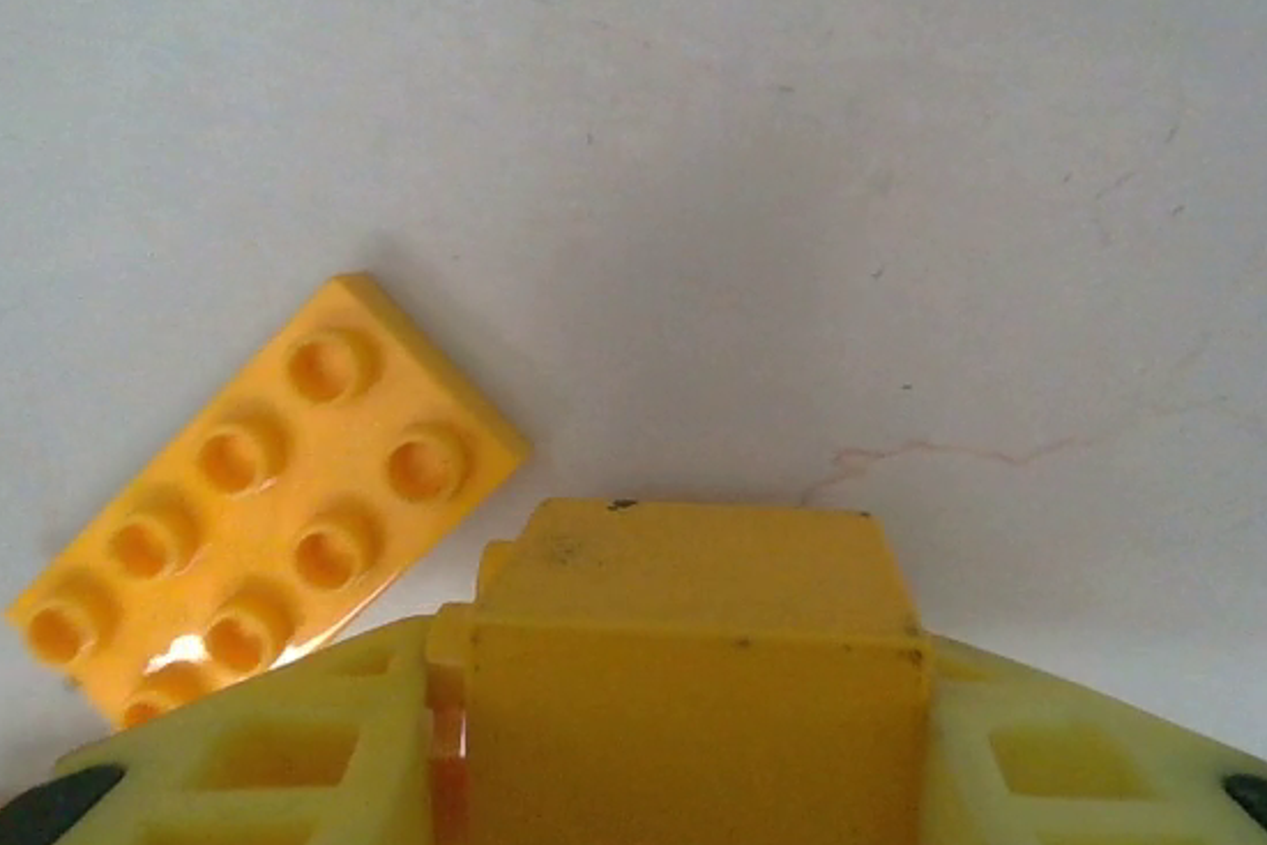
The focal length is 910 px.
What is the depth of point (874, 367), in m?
0.114
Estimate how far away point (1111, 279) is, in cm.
11.1
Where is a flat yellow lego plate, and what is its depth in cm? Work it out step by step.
Location: (272, 489)
Opposite edges: (88, 696), (444, 354)
Size in pixels = √((444 − 88)² + (696 − 354)²) = 494 px
Real size ≈ 6.4 cm
Depth = focal length × real size / size in pixels = 910 × 6.4 / 494 = 11.8 cm
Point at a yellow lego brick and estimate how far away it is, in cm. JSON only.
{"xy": [701, 604], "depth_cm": 8.0}
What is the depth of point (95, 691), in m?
0.115
